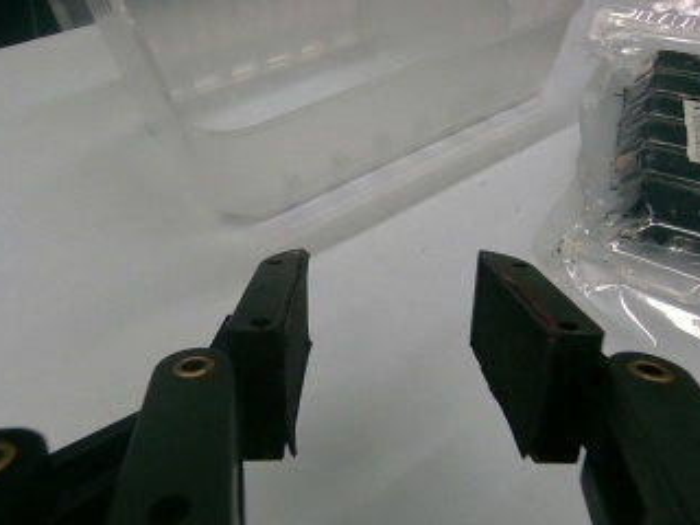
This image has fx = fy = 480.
How far from the camera would you say point [644, 147] is?
(A) 0.22 m (B) 0.33 m
(A)
Please tell me the depth of point [313, 160] as seen from the camera.
(A) 0.38 m (B) 0.21 m
(B)
Is point [572, 82] or point [119, 359] the nearer one?
(A) point [119, 359] (B) point [572, 82]
(A)
